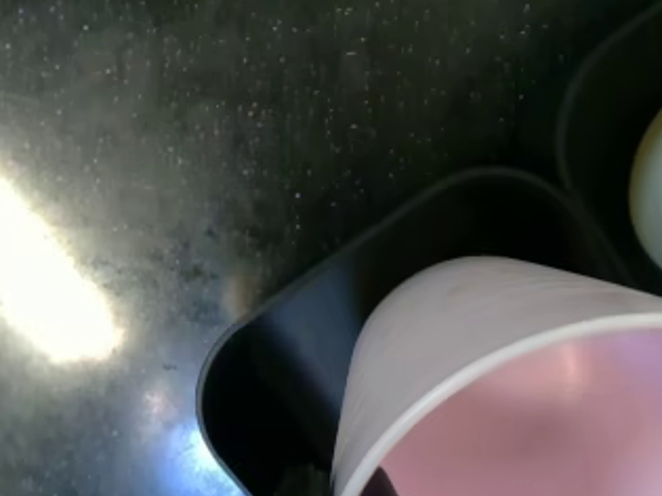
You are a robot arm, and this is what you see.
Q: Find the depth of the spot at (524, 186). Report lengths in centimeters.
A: about 18.0 centimeters
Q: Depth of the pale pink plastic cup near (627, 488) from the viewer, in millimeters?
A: about 133 millimeters
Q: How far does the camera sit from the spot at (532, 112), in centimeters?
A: about 18.1 centimeters
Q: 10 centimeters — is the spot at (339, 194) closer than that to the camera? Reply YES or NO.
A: NO
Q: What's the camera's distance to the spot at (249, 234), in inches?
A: about 6.9 inches
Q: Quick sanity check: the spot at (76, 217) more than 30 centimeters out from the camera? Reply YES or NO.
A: NO
